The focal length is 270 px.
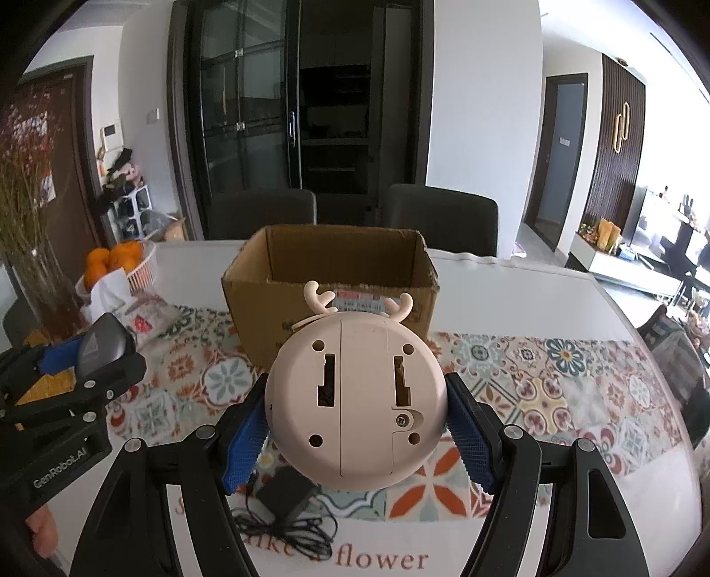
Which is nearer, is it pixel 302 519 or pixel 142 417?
pixel 302 519

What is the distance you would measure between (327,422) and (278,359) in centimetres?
2.9

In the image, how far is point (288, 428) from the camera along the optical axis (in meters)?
0.082

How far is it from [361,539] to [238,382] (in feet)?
0.854

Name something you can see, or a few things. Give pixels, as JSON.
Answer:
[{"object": "case", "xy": [99, 346]}]

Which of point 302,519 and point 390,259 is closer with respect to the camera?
point 302,519

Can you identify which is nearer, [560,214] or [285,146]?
[285,146]

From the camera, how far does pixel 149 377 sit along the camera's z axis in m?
0.337

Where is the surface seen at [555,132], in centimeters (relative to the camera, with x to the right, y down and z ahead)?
(258.2, -228.5, 234.3)

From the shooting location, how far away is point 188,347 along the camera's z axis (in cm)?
39.3

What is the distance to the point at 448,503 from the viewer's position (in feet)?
0.743

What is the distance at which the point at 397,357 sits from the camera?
10.1 cm

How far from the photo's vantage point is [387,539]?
19.8 cm

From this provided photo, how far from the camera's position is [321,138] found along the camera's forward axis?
258.7cm

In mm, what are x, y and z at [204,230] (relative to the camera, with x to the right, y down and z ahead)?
(-1136, -557, 1734)

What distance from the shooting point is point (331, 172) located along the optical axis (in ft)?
8.984

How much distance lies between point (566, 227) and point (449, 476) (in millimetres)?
3005

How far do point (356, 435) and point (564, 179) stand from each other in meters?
3.862
